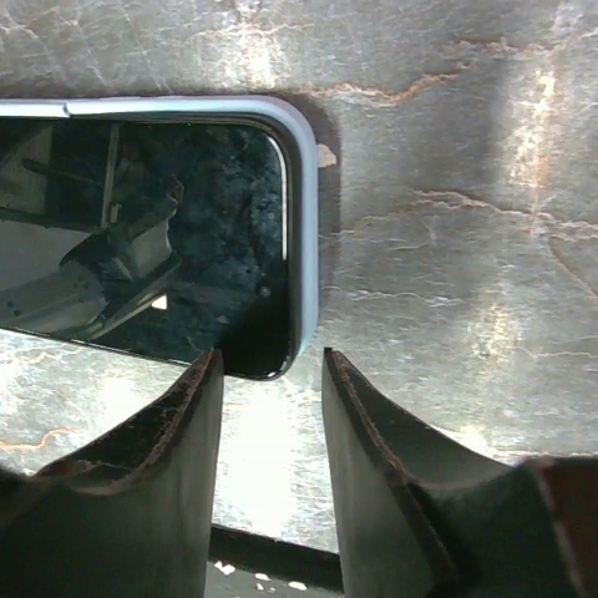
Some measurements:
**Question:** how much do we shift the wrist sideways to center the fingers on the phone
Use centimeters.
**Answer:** 4.9 centimeters to the left

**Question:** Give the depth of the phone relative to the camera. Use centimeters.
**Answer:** 15.5 centimeters

